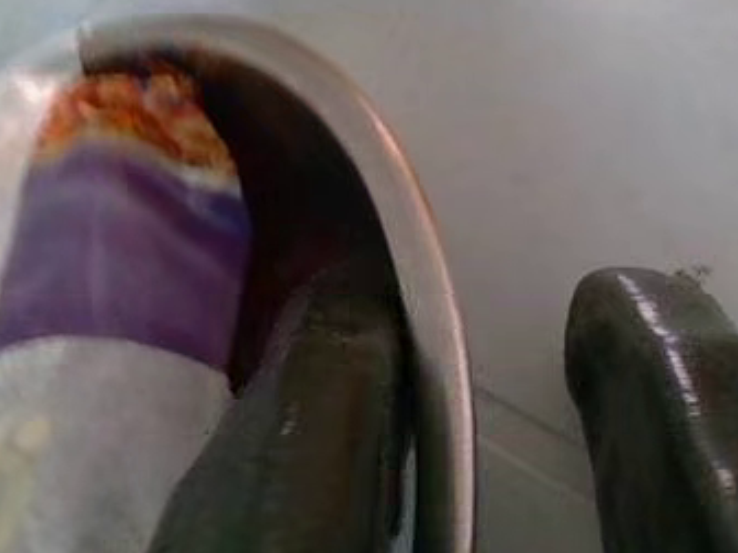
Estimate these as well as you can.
* **greater camera distance (the surface at [337, 123], the surface at [293, 339]):** the surface at [337, 123]
* **the metal bowl seen at [429, 279] depth estimate:** 9.1 cm
* **3D dist the metal bowl seen at [429, 279] to the surface at [400, 292]:** 0.3 cm
* **camera proximity the surface at [218, 345] vs the surface at [400, 292]:** the surface at [400, 292]
